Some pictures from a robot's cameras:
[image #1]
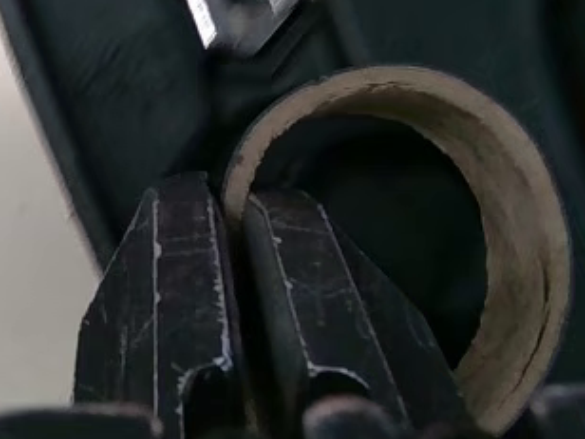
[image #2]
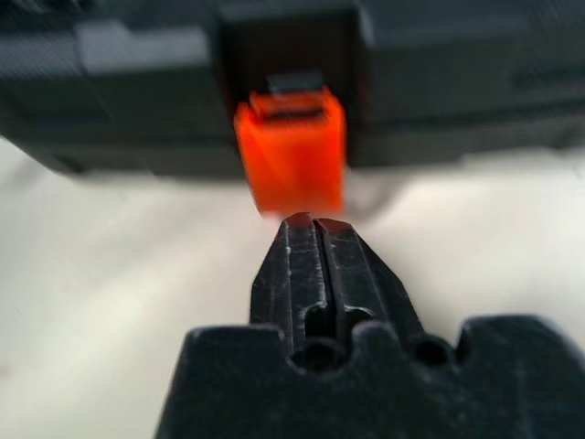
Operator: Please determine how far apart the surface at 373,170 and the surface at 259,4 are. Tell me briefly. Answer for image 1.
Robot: About 3.1 centimetres apart.
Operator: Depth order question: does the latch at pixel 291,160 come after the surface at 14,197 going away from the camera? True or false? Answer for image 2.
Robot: False
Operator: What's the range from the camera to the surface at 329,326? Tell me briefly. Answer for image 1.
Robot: The surface at 329,326 sits about 7.3 centimetres away.
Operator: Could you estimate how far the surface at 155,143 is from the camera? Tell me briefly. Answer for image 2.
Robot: Close to 11.9 centimetres.
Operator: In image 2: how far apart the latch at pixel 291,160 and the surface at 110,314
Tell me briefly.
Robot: Roughly 7.7 centimetres.
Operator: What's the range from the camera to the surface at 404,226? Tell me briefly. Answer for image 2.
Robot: 12.0 centimetres, roughly.
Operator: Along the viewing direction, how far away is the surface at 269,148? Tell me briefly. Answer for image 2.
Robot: 9.5 centimetres from the camera.
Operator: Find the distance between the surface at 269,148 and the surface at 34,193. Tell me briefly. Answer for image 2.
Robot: I get 11.0 centimetres.
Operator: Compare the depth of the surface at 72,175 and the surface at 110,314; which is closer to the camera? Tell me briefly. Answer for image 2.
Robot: The surface at 110,314 is in front.
